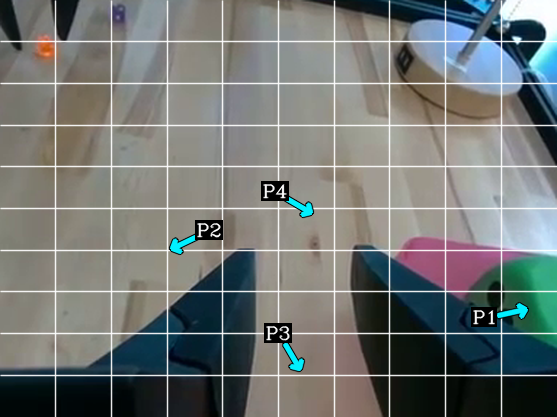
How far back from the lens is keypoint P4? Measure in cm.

37.6 cm

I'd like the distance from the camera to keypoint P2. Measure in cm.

32.6 cm

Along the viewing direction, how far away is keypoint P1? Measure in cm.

27.2 cm

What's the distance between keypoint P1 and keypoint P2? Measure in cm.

22.2 cm

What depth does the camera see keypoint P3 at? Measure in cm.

29.7 cm

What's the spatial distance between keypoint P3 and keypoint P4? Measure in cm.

12.5 cm

